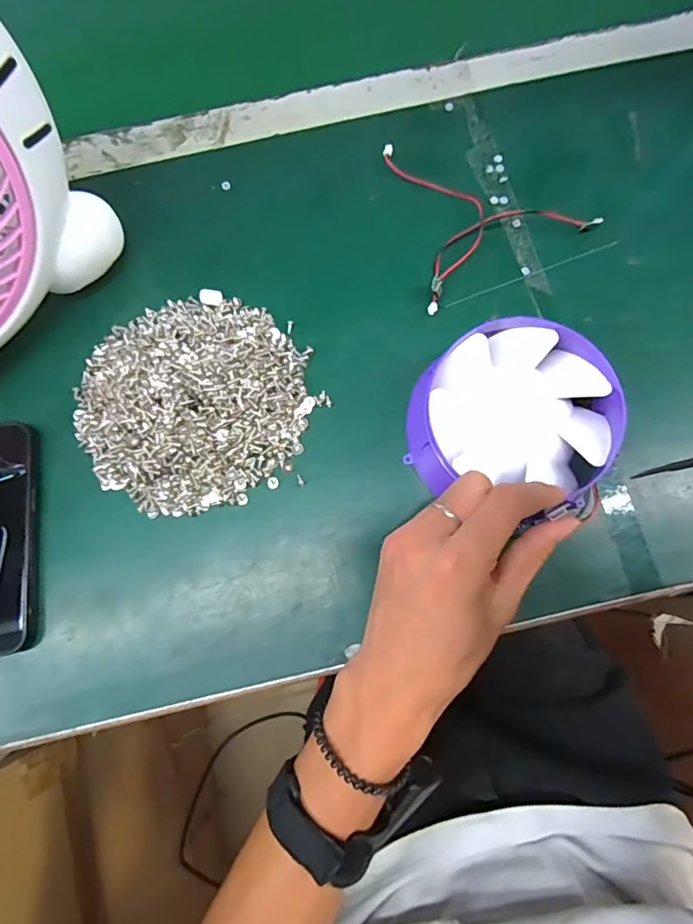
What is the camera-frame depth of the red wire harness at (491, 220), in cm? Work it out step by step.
Edges: (383, 149), (602, 222)
Actual size across the view ≈ 17.2 cm
Apparent size = √((602 − 383)² + (222 − 149)²) = 231 px
Focal length ≈ 500 px
Distance from the camera = focal length × actual size / apparent size = 500 × 17.2 / 231 = 37.2 cm
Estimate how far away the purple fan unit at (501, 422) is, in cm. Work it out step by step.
Edges: (405, 422), (627, 422)
Actual size across the view ≈ 13.7 cm
Apparent size = 627 − 405 = 222 px
Distance from the camera = focal length × actual size / apparent size = 500 × 13.7 / 222 = 30.9 cm
